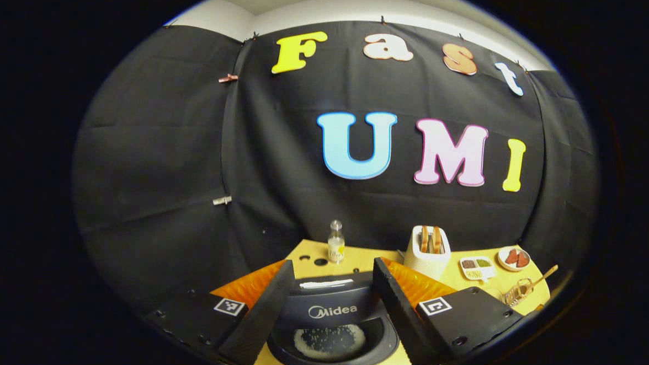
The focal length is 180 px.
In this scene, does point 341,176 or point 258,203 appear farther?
point 258,203

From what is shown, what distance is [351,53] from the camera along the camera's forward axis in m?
0.604

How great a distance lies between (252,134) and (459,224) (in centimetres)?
110.6

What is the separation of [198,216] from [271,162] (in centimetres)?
45.8

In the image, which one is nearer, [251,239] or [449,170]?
[449,170]

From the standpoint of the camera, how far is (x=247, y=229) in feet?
2.750

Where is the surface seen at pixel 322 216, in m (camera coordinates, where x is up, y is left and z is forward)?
(-0.170, 0.012, 0.763)

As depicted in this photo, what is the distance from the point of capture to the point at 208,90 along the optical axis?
1.993 ft

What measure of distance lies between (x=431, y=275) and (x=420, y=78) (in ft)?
2.845

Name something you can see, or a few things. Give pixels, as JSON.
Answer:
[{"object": "rice cooker", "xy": [334, 332]}]

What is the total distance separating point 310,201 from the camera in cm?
77.0

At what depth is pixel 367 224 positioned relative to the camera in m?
0.720

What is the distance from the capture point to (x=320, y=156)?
742 millimetres

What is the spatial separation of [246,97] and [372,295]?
994 mm

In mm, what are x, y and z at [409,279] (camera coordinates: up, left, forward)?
(-80, -61, 99)

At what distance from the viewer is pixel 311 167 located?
0.755 metres

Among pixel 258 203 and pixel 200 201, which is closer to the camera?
pixel 200 201

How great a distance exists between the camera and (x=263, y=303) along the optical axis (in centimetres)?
7.3
